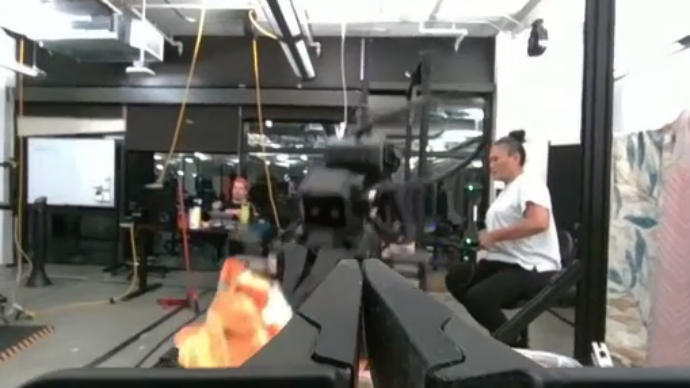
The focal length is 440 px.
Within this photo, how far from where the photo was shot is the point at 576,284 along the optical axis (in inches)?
31.33

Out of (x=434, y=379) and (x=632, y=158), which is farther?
(x=632, y=158)

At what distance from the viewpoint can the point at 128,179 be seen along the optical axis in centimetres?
461.7

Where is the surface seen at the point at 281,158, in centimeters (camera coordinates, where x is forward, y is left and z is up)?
(472.8, 69.8, 38.8)

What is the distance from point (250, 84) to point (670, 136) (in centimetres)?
376.2

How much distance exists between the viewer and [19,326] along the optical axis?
327.1 cm

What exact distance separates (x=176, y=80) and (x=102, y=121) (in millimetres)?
947

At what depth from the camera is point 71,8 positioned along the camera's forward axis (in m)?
3.872

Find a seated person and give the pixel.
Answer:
[515,232]

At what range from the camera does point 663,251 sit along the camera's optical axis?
10.664ft

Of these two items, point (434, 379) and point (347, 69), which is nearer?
point (434, 379)

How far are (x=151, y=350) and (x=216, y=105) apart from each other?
2722mm

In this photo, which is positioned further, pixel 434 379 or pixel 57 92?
pixel 57 92

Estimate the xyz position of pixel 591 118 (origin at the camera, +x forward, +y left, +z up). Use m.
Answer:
(0.779, -0.423, 0.129)

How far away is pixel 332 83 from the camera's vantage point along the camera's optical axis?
480.2 centimetres

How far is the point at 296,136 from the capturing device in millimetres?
4753

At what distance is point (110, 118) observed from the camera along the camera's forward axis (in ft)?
15.439

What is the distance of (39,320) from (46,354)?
2.634 feet
